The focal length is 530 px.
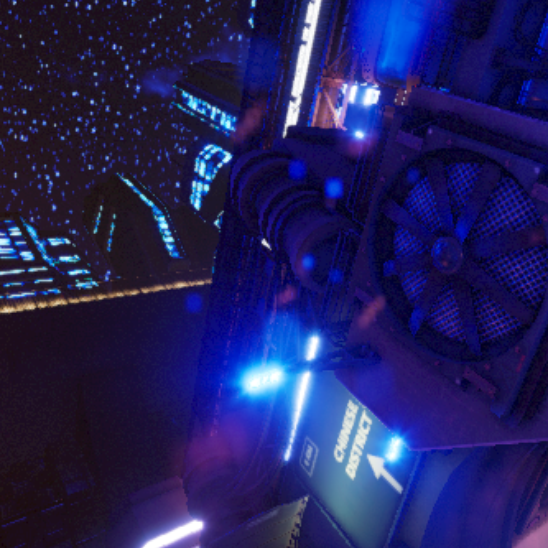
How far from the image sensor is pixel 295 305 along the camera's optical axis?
2052 centimetres

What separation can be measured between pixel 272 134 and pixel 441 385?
1564 inches

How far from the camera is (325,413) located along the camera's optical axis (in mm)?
21220

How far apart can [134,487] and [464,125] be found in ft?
260

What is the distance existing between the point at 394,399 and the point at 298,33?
37.6m

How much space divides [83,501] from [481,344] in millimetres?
79594

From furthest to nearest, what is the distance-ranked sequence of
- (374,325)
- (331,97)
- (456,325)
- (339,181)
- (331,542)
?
(331,97)
(331,542)
(339,181)
(374,325)
(456,325)

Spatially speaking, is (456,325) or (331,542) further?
(331,542)

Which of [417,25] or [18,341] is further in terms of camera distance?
[18,341]

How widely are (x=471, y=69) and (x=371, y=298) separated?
4.92m

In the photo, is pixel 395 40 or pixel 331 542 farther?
pixel 395 40

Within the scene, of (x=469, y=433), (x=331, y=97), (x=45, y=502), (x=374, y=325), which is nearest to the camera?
(x=469, y=433)

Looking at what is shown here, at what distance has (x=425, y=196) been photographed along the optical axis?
9.81 meters

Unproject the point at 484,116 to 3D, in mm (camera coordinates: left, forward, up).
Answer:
(-3849, 9055, 2882)

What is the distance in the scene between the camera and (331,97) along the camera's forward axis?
4219cm

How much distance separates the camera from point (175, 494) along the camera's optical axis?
180 ft

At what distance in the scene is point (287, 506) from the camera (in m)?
19.7

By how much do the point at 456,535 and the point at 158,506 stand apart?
39.5 m

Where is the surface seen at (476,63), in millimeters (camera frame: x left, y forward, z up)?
(-3919, 9529, 4068)

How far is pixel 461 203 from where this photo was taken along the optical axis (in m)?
9.12

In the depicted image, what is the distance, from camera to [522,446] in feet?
58.1

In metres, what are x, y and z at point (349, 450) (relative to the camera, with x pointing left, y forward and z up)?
(-2.95, 20.23, -6.53)

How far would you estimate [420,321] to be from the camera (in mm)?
9875
